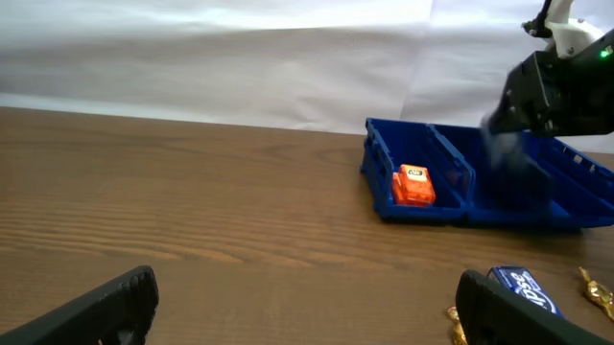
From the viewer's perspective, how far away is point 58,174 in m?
0.422

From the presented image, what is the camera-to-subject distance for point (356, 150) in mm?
568

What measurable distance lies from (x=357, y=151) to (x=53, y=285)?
45.6 centimetres

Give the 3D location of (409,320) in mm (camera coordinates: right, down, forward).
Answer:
(98, 132, 278)

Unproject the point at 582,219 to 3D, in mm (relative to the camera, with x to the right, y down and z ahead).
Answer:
(348, 57, 379)

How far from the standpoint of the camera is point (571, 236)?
0.402 m

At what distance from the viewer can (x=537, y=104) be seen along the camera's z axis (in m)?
0.294

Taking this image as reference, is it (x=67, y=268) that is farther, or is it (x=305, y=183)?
(x=305, y=183)

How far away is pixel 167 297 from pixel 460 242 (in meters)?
0.328

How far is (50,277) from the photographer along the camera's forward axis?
284 millimetres

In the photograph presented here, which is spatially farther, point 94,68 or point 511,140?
point 94,68

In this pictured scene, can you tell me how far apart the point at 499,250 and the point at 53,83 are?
0.778 m

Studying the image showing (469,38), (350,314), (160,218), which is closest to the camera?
(350,314)

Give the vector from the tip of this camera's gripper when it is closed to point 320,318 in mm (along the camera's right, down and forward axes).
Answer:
(18, 92, 176)

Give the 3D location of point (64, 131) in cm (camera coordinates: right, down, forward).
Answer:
(-40.6, -7.2, 53.1)

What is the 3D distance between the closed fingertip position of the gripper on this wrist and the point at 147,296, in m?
0.047

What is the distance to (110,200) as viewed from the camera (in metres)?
0.386

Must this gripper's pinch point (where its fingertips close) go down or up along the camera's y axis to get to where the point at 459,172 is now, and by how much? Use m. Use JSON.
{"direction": "up", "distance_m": 0.036}

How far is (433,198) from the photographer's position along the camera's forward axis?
0.385 meters

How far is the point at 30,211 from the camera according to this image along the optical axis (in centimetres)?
35.8

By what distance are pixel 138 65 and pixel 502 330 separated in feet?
2.099

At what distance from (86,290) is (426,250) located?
1.137 feet

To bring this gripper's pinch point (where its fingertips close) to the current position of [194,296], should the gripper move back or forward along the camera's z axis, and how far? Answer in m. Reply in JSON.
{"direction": "forward", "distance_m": 0.185}

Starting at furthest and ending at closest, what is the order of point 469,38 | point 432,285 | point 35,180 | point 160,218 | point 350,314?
1. point 469,38
2. point 35,180
3. point 160,218
4. point 432,285
5. point 350,314

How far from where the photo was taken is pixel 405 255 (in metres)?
0.349

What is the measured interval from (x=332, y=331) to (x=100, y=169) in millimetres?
388

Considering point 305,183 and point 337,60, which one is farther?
point 337,60
